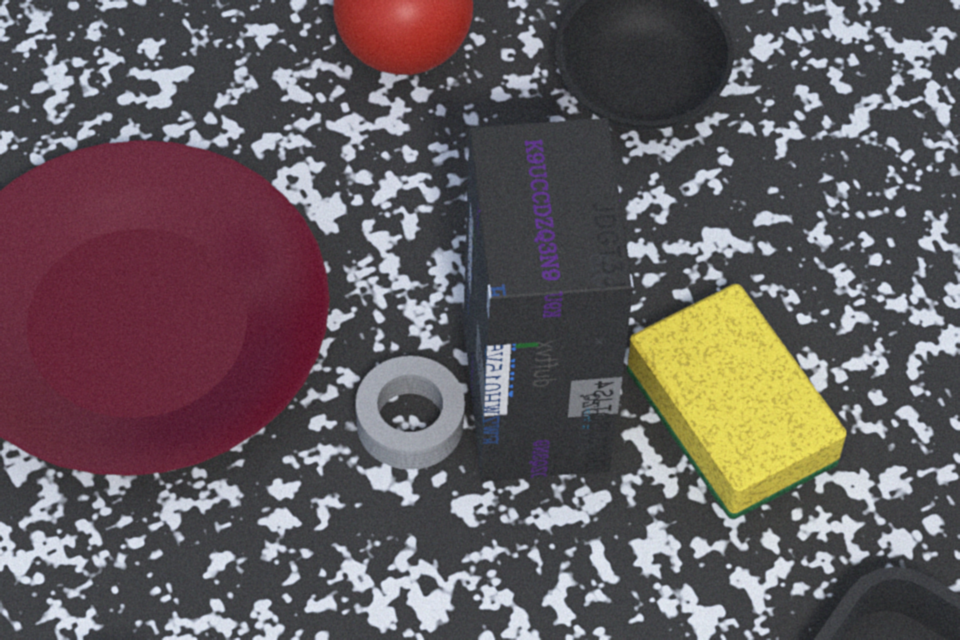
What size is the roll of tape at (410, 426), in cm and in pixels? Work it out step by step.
Physical span ≈ 5.6 cm
Edge pixels: (410, 356), (410, 469)
Apparent span = 469 - 356 = 113 px
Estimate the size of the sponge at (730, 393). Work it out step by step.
Physical span ≈ 10.2 cm
Edge pixels: (675, 313), (795, 487)
Apparent span = √((795 - 675)² + (487 - 313)²) = 211 px
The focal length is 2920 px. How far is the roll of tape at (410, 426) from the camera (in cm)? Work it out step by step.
Distance = focal length × physical span / apparent span = 2920 × 5.6 / 113 = 144.7 cm
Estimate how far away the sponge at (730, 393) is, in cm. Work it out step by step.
Distance = focal length × physical span / apparent span = 2920 × 10.2 / 211 = 141.2 cm
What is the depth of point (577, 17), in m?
1.53
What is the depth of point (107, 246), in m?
1.47
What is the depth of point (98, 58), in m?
1.54
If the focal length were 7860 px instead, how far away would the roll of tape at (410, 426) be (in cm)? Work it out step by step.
Distance = focal length × physical span / apparent span = 7860 × 5.6 / 113 = 389.5 cm
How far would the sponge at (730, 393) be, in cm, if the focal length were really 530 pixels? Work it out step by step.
Distance = focal length × physical span / apparent span = 530 × 10.2 / 211 = 25.6 cm
